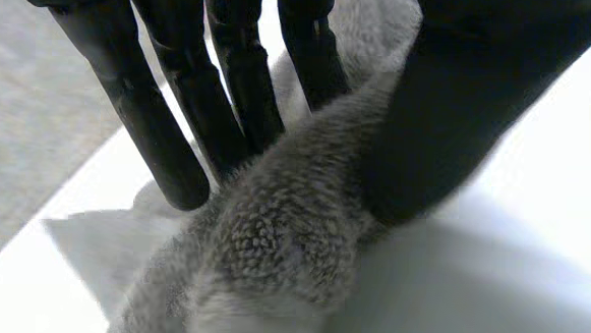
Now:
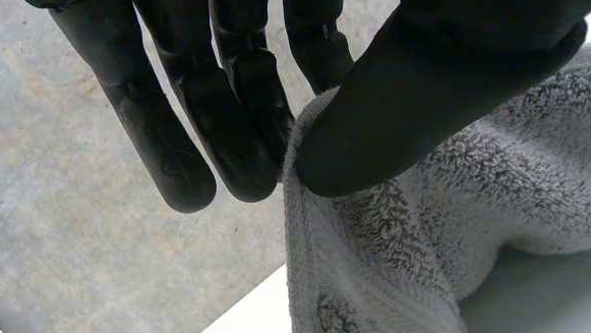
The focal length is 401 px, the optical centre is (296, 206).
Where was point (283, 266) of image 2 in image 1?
[64, 185]
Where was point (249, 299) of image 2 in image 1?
[28, 227]
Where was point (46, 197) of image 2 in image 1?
out of view
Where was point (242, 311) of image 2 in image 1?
[18, 240]
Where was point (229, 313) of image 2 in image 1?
[6, 246]
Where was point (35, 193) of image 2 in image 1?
out of view
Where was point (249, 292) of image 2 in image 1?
[30, 220]
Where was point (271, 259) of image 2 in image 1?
[48, 180]
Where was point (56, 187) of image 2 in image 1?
out of view
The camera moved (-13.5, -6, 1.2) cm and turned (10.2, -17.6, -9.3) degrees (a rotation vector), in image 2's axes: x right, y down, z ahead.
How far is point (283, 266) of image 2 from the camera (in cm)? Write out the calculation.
In image 1: (64, 185)
Lens distortion: small
Without the rotation = (64, 185) rotated by (-10.2, 17.6, 9.3) degrees = (207, 231)
Disparity in x = 207 - 283 = -76 px
Pixels from centre = 207 - 296 = -89 px
Depth = (focal length * move right - pixels from centre * move ahead) / disparity = (401 * (-13.5) - (-89) * 1.2) / (-76) = (-5413.5 - (-106.8)) / (-76) = -5306.7 / (-76) = 69.8 cm
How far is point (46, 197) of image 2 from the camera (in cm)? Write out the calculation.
In image 1: out of view, so can't triangulate
Depth ~ 58.4 cm
